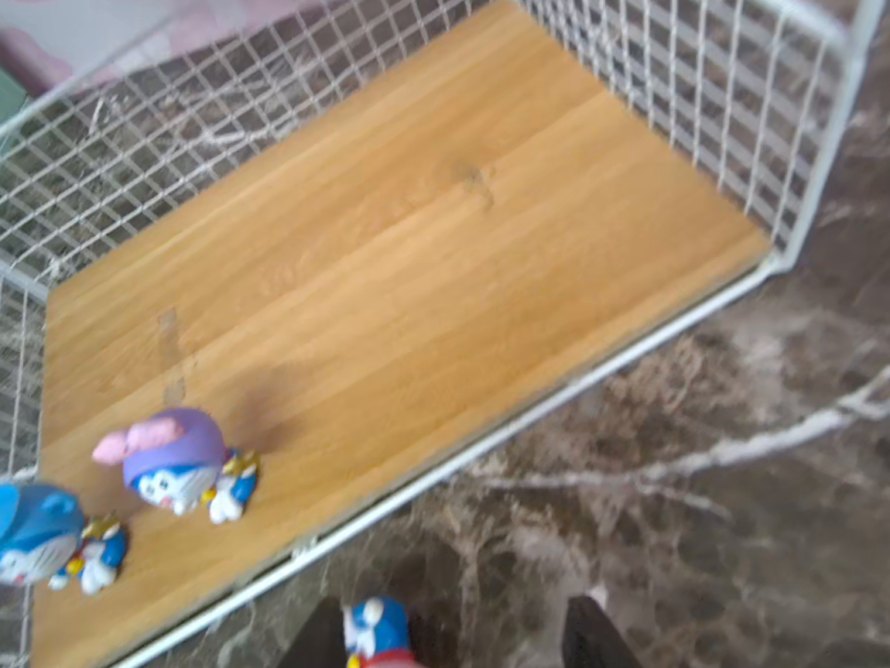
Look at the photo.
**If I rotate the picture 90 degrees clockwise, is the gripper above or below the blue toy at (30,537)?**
Below

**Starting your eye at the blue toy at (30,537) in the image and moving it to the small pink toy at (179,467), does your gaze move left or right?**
Right

